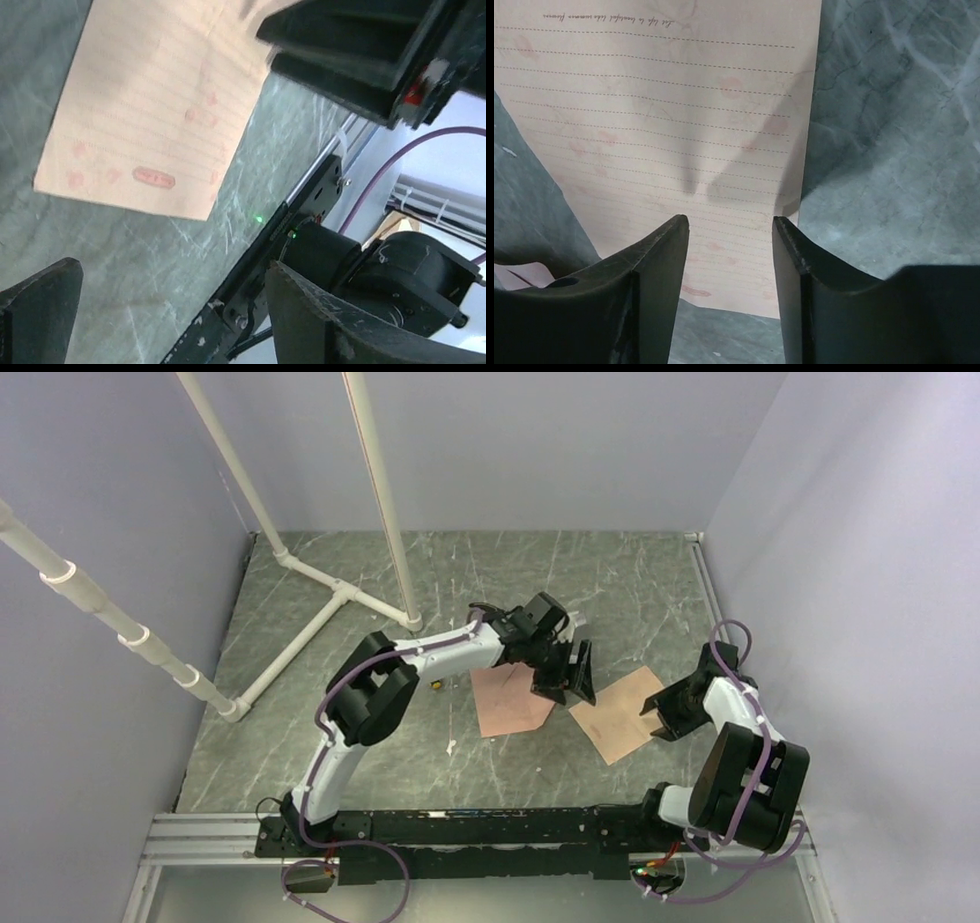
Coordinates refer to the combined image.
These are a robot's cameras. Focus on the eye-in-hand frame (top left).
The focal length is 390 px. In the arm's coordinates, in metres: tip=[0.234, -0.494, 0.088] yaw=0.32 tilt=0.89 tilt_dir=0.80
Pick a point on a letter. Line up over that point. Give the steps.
Letter: pixel (158, 127)
Going straight down, the gripper lands at: (67, 205)
Gap right in the picture ≈ 0.058 m
Gap up in the picture ≈ 0.027 m
Picture right, in the arm's axes = (cos(yaw), sin(yaw)) = (cos(0.32), sin(0.32)) = (0.949, 0.315)
Picture up, in the arm's axes = (-sin(yaw), cos(yaw)) = (-0.315, 0.949)
Move = gap right * picture right + gap up * picture up = 0.058 * (0.949, 0.315) + 0.027 * (-0.315, 0.949) = (0.047, 0.044) m
Target = tip + move = (0.234, -0.494) + (0.047, 0.044) = (0.281, -0.450) m
Length of the move = sqrt(0.047^2 + 0.044^2) = 0.064 m
Lined up before the move (within 0.02 m)? 0.064 >= 0.02, so no
